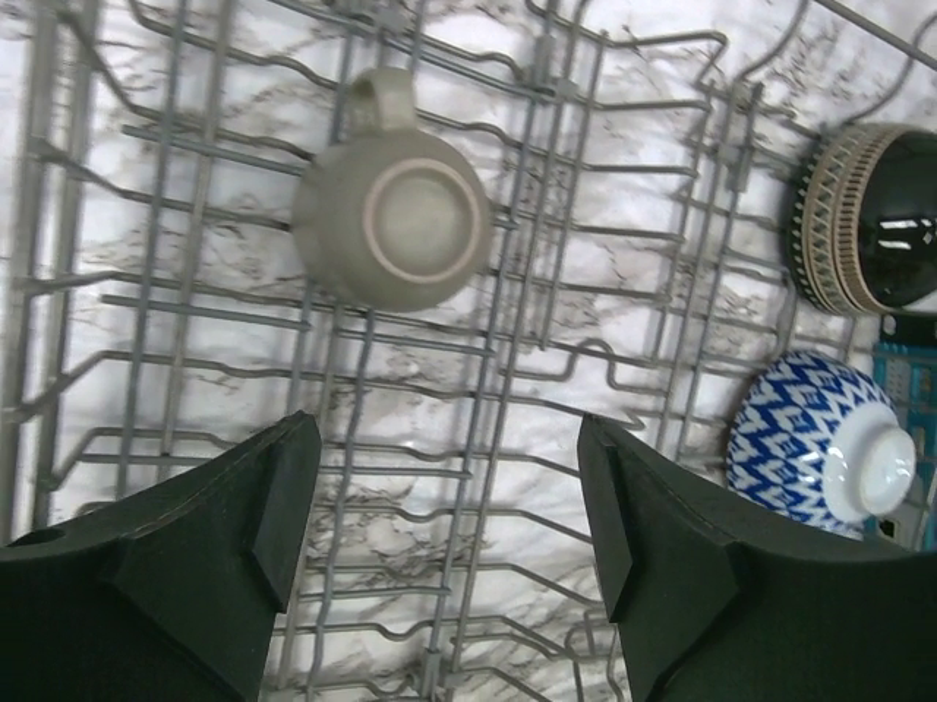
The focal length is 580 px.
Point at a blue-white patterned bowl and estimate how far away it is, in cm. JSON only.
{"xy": [822, 454], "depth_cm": 30.3}
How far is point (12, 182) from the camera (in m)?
0.20
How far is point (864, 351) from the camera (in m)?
0.38
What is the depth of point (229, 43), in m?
0.21
